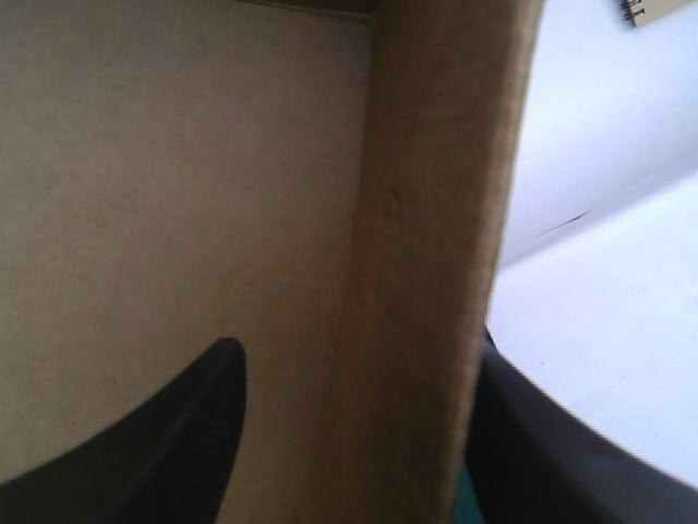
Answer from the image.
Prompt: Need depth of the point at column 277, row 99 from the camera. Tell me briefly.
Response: About 0.169 m.

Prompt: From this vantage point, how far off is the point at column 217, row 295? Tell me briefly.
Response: 0.173 m.

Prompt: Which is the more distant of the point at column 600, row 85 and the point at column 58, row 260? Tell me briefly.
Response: The point at column 600, row 85.

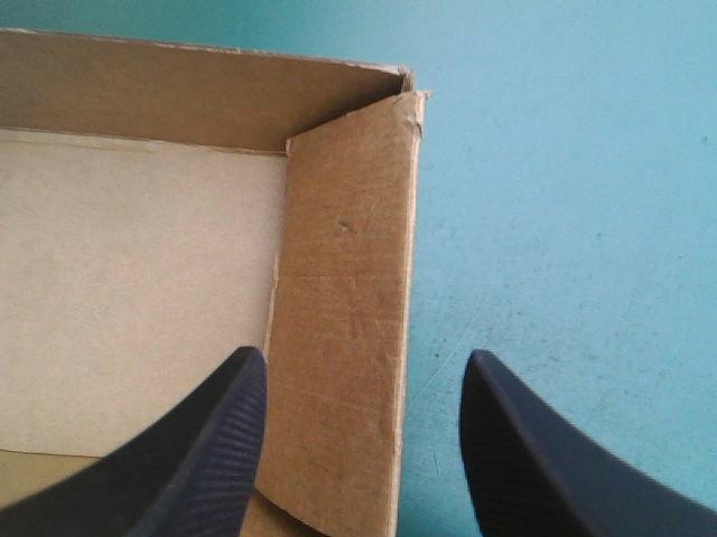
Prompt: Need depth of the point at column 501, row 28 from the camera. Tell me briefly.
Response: About 0.329 m.

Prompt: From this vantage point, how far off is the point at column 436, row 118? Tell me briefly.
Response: 0.323 m.

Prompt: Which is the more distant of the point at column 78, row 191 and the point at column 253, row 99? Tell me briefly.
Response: The point at column 78, row 191.

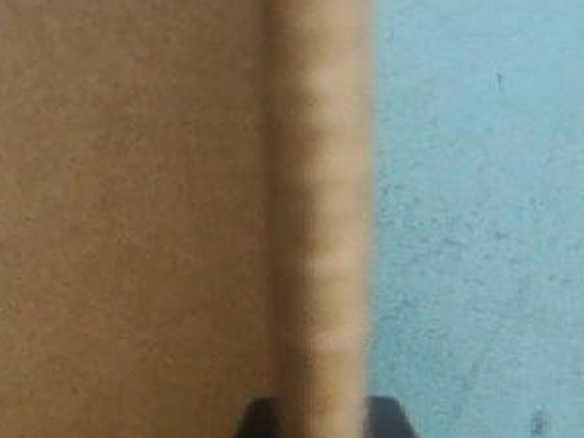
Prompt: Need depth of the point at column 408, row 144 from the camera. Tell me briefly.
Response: About 0.397 m.

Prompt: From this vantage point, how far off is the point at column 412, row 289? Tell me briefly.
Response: 0.383 m.

